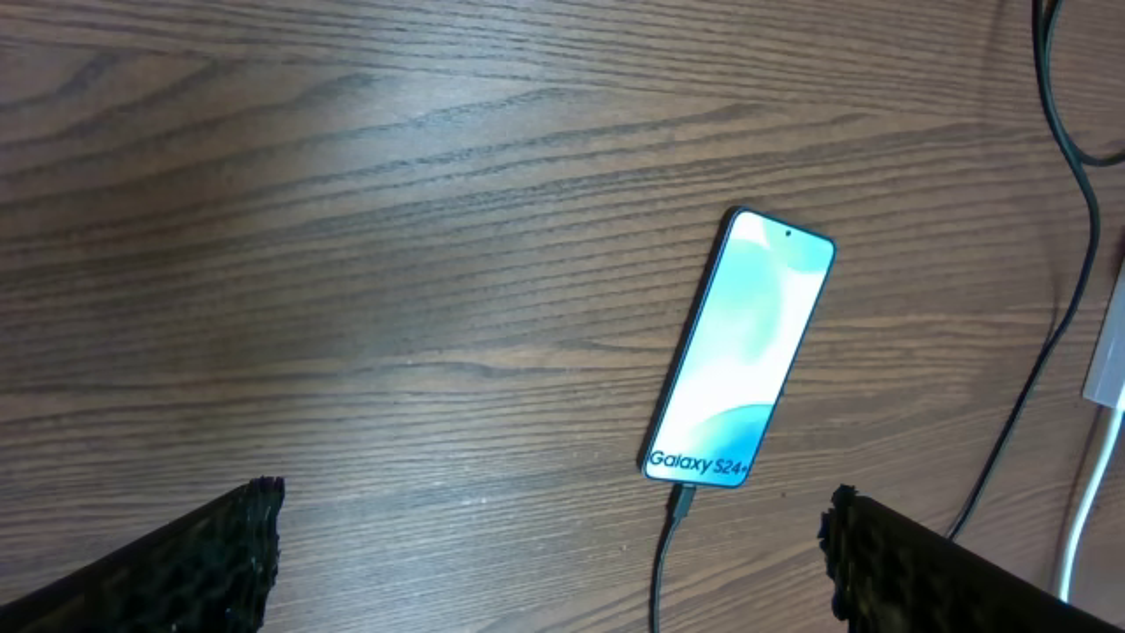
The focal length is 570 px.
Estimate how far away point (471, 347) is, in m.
0.273
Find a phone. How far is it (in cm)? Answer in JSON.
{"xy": [770, 257], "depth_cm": 30.8}
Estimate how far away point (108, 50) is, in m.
0.196
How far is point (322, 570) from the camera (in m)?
0.278
